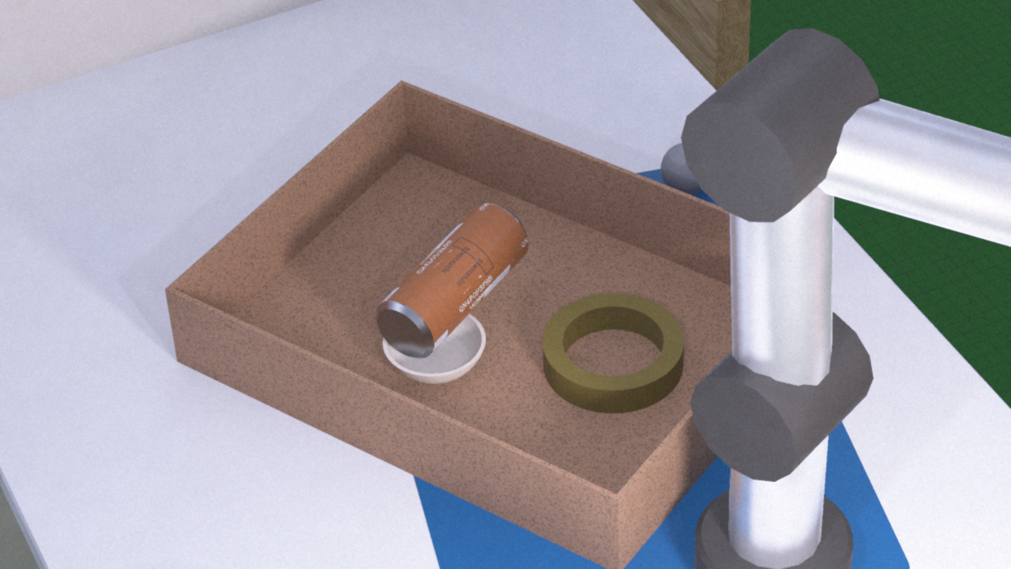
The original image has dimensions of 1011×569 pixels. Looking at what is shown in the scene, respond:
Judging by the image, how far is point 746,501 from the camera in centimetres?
166.1

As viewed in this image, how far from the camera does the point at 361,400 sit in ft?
5.900

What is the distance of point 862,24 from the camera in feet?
11.935

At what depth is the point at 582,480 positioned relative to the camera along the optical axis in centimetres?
170.3

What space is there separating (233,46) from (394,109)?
9.31 inches

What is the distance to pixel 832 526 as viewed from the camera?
1718mm

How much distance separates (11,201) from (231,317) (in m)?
0.320

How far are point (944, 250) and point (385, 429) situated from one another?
161.3cm

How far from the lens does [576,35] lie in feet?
7.240

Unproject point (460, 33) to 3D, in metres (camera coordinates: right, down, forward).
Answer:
(-0.040, -0.222, 2.215)

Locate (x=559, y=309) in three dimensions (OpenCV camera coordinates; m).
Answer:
(0.042, 0.019, 1.938)

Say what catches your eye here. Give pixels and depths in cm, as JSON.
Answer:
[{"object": "can", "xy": [452, 280], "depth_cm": 185.7}]

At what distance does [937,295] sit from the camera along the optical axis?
126.04 inches

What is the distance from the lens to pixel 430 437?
177.5cm

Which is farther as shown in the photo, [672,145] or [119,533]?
[672,145]

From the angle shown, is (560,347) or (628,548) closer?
(628,548)

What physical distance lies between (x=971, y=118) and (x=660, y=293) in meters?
1.625

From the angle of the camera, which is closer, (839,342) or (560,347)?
(839,342)
